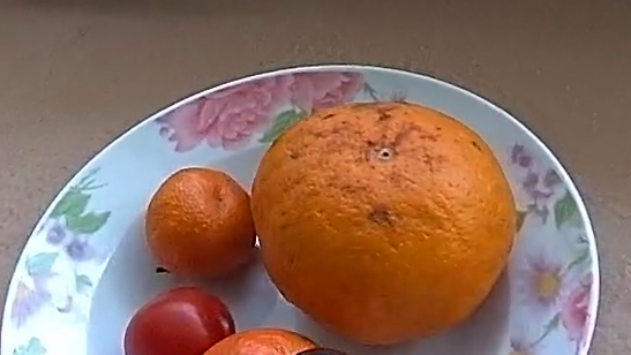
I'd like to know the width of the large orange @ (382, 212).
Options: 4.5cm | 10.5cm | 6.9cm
6.9cm
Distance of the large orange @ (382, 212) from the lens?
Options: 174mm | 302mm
174mm
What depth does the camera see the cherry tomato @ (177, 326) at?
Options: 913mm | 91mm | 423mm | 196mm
196mm
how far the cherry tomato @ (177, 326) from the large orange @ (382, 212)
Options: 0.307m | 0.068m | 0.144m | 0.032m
0.068m
